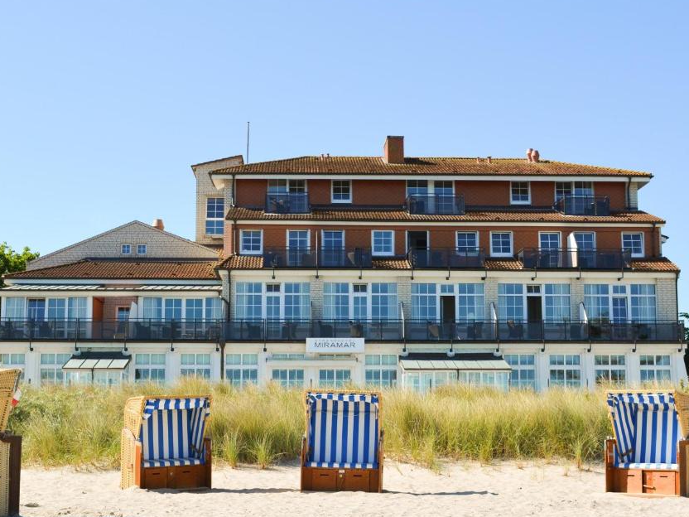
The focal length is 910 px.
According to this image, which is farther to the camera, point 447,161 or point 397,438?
point 447,161

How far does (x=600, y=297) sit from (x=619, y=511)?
28582mm

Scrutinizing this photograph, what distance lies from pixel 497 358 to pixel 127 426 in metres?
25.1

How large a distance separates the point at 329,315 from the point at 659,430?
2548cm

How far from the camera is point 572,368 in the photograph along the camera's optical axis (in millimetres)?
36702

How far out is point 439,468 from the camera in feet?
46.1

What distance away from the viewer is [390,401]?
53.1 ft

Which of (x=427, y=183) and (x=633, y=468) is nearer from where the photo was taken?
(x=633, y=468)

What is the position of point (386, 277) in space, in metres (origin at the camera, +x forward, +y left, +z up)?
(37.78, -1.73, -0.81)

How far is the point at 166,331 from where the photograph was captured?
3734 centimetres

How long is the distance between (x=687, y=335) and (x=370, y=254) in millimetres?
16199

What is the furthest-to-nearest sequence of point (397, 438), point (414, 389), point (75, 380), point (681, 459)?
point (75, 380) > point (414, 389) > point (397, 438) > point (681, 459)

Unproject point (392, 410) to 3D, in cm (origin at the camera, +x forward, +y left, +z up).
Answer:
(1579, -84, -263)

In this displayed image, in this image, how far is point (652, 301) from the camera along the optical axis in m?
38.0

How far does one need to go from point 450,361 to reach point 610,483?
2278 cm

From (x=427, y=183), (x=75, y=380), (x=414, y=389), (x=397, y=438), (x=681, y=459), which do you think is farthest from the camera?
(x=427, y=183)

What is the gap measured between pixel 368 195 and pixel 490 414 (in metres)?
25.9

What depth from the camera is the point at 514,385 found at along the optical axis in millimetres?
35851

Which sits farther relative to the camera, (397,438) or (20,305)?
(20,305)

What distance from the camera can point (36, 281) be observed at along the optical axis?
130 feet

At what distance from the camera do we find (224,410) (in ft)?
51.0

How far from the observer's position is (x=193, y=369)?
121ft

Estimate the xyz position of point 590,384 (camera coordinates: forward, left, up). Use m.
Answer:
(35.90, -9.74, -4.96)
